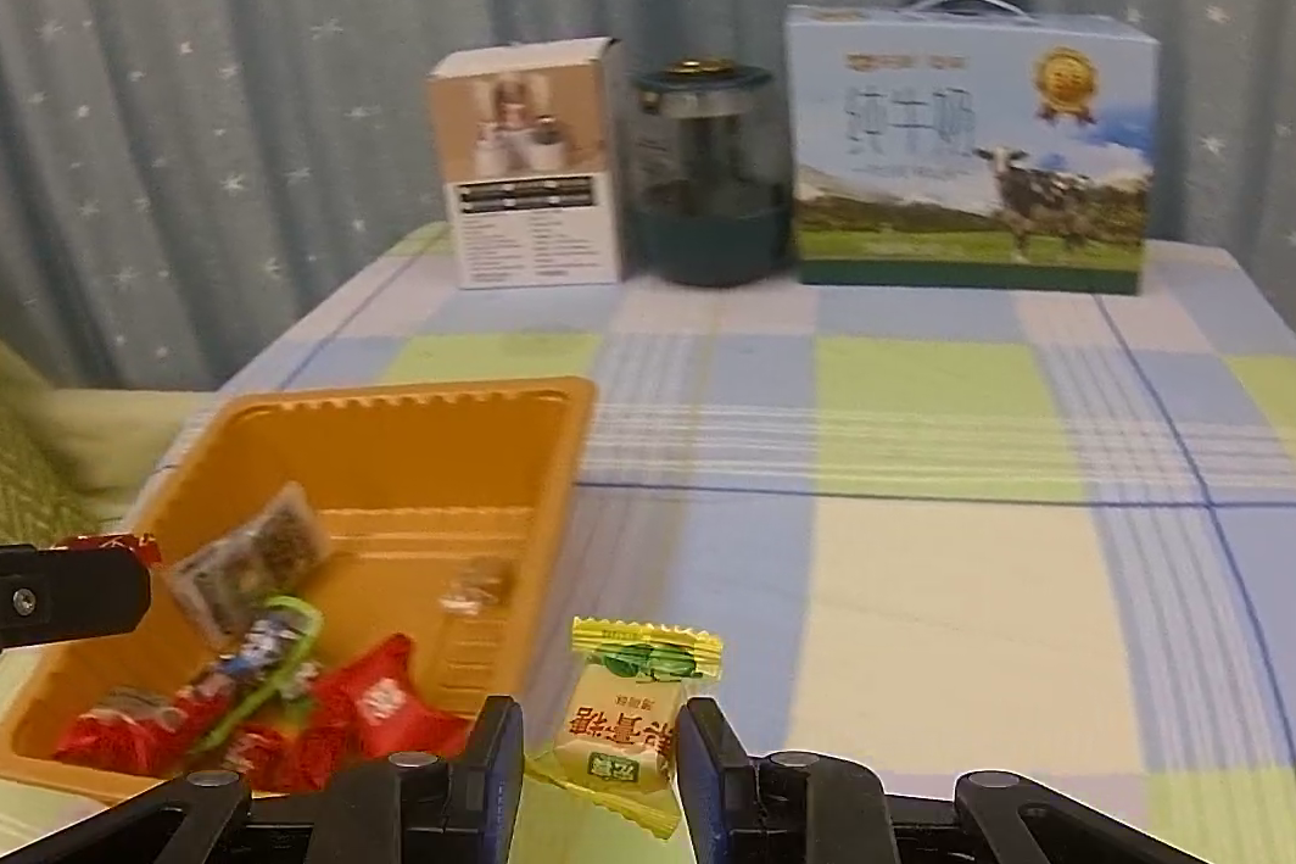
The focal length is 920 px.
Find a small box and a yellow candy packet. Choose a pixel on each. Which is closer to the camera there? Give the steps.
Small box: at (524, 117), depth: about 65.1 cm
Yellow candy packet: at (612, 751), depth: about 15.2 cm
Compare the depths: 15.2 < 65.1
Answer: yellow candy packet
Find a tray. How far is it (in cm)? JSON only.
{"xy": [422, 480], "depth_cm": 49.2}
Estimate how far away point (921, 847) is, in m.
0.085
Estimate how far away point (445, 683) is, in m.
0.393
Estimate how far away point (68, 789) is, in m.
0.278
